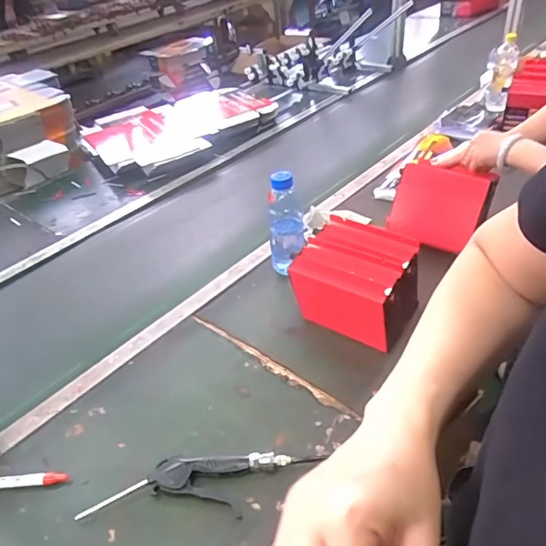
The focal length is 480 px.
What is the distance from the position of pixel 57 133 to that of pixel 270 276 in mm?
907

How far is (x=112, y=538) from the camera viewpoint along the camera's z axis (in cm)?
57.4

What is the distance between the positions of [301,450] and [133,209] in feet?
2.537

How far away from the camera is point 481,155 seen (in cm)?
82.0

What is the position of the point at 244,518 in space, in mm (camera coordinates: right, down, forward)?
(-35, 301, 577)

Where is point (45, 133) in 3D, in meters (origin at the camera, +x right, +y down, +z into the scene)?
(-0.666, -0.408, 1.391)

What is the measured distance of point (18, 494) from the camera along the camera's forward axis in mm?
623

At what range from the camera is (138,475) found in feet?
2.054

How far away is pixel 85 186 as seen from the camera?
52.15 inches

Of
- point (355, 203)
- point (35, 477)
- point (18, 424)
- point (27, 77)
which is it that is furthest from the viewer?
point (27, 77)

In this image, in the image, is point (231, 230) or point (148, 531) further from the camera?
point (231, 230)

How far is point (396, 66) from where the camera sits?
5.750 feet

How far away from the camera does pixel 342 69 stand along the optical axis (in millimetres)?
1768

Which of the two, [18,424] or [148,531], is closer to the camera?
[148,531]

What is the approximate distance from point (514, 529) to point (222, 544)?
0.448 meters

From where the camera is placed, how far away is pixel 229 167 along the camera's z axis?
1311 mm

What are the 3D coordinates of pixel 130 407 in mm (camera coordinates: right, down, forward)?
(-218, 206, 720)

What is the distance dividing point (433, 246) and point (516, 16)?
939 millimetres

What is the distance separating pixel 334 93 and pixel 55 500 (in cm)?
153.6

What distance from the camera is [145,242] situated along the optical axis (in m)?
1.149

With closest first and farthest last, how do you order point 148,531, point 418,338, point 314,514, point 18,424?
point 314,514
point 418,338
point 148,531
point 18,424

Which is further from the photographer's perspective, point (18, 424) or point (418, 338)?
point (18, 424)

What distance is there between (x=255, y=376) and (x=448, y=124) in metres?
0.963
